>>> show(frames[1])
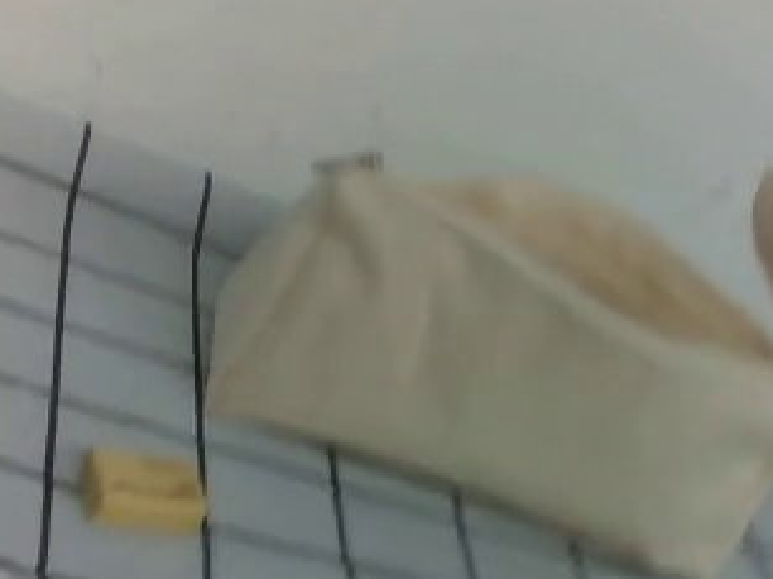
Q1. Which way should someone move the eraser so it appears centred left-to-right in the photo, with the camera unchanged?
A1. right

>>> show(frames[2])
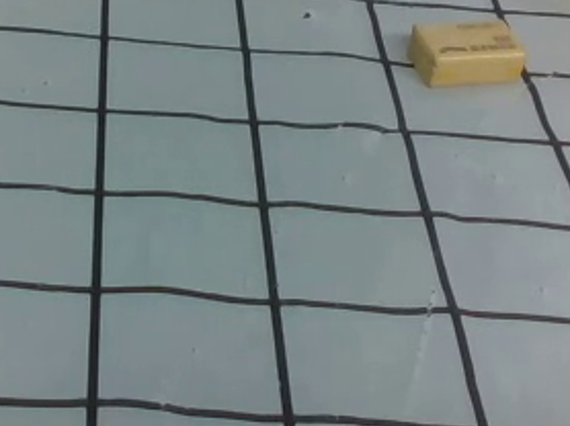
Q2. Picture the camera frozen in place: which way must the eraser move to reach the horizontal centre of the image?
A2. left

